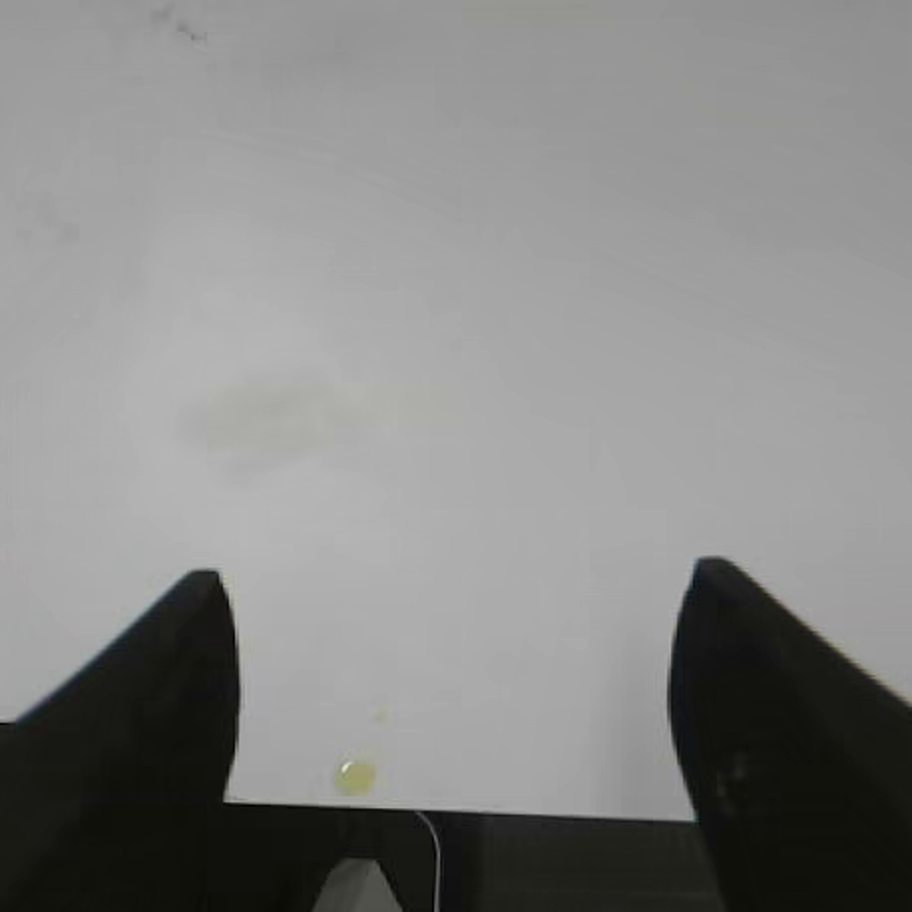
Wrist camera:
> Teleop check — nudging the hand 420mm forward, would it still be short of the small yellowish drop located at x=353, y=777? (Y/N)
N
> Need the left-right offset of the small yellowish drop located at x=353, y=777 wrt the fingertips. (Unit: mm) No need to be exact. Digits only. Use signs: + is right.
-35
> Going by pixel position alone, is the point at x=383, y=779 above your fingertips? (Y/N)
N
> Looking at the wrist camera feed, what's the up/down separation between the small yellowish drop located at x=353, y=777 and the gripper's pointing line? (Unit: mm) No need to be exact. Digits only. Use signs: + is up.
-183
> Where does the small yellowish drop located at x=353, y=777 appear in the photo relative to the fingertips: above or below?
below
